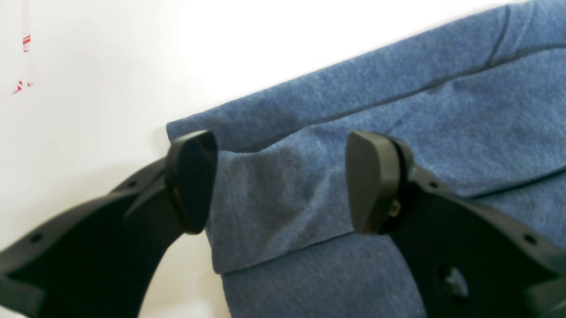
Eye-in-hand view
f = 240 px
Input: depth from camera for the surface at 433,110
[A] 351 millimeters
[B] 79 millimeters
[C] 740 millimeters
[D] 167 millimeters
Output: [D] 167 millimeters
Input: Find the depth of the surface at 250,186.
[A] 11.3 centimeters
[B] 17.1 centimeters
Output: [B] 17.1 centimeters
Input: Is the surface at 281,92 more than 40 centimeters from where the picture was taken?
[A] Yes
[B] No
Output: [B] No
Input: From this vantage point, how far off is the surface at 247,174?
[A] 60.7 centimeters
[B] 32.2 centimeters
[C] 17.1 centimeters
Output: [C] 17.1 centimeters
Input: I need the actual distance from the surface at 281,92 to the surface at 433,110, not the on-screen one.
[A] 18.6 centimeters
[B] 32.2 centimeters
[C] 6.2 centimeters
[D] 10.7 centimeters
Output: [D] 10.7 centimeters
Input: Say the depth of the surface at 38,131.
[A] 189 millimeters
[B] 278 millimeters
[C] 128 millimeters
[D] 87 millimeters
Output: [A] 189 millimeters
